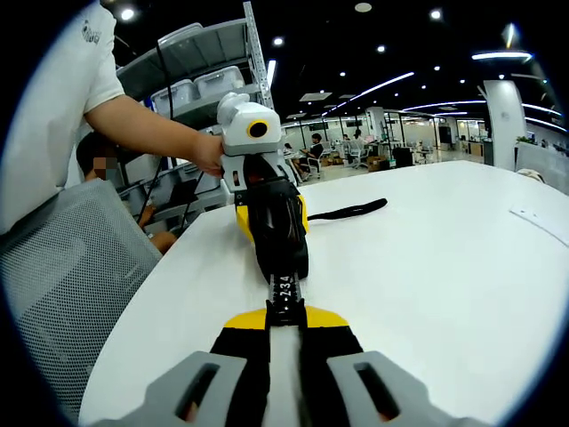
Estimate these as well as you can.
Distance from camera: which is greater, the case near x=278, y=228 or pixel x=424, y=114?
That would be pixel x=424, y=114.
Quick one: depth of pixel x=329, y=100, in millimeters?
Roughly 4840 mm from the viewpoint.
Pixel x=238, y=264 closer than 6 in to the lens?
no
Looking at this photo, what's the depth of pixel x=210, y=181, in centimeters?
It's roughly 112.7 cm from the lens.
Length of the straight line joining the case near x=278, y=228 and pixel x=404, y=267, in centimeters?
Straight line: 11.7 cm.
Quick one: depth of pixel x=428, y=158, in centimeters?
Around 371.0 cm.
